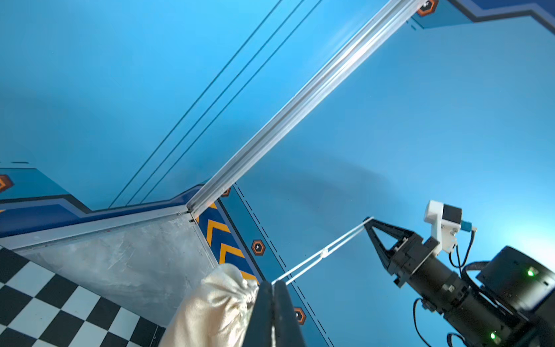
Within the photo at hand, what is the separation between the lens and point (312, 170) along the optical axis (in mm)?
605

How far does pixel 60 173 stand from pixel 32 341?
204 mm

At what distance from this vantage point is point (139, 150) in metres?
0.388

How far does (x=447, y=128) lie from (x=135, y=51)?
0.593 m

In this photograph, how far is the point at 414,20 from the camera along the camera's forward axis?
0.513 metres

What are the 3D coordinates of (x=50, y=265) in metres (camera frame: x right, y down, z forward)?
(-0.371, 0.140, 0.363)

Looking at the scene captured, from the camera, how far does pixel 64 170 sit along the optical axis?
32.8cm

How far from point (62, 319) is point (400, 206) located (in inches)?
25.02

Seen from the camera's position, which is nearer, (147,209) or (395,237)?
(395,237)

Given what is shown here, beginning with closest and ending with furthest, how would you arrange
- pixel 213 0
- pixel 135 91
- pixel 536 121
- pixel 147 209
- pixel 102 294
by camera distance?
1. pixel 213 0
2. pixel 135 91
3. pixel 102 294
4. pixel 536 121
5. pixel 147 209

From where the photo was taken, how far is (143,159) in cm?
41.5

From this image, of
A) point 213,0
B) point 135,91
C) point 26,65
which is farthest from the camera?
point 135,91

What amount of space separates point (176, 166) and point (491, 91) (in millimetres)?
689

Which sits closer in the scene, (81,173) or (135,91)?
(135,91)

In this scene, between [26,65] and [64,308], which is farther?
[64,308]

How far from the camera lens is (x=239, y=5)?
28.6cm

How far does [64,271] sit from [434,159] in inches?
29.20

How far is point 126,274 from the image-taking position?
0.443 m

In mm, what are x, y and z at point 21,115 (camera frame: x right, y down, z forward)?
(-278, -60, 236)

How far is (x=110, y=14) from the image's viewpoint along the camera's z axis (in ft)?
0.695

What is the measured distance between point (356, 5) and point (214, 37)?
0.303 meters

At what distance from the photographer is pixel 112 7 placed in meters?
0.208

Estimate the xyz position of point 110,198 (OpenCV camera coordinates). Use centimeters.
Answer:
(-34.2, 4.8, 45.2)
